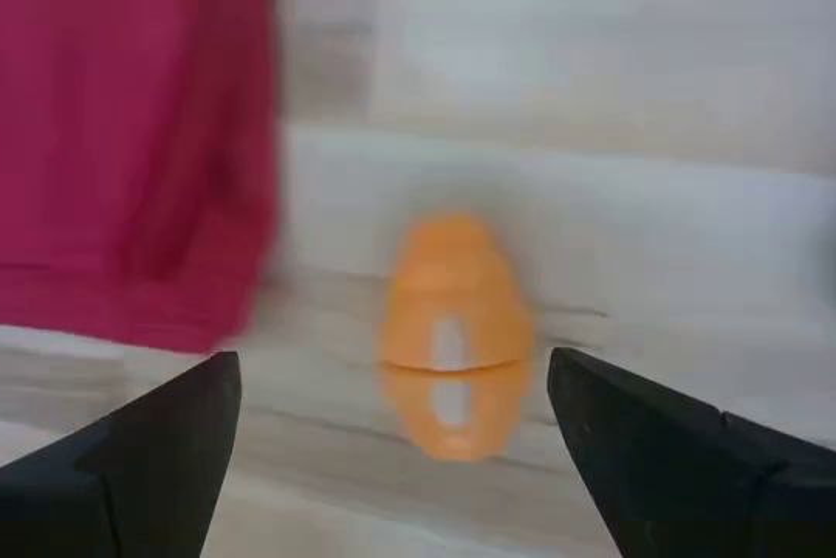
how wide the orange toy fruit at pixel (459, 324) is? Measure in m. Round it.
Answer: 0.04 m, roughly.
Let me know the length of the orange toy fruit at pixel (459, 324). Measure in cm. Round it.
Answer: It's 7 cm long.
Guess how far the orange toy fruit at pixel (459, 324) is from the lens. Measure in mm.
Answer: Around 128 mm.
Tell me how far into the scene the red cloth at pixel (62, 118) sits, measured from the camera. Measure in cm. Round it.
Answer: About 16 cm.
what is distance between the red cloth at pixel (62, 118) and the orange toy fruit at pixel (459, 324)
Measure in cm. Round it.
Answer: Close to 14 cm.
